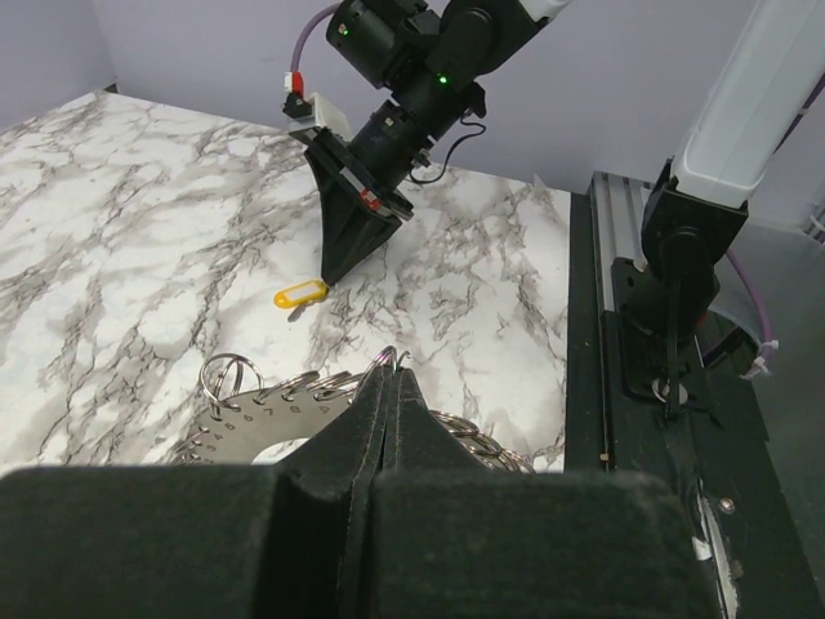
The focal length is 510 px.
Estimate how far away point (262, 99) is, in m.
0.742
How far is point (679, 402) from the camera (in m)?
0.407
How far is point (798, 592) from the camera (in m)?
0.311
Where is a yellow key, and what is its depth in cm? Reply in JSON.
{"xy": [311, 290], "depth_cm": 46.2}
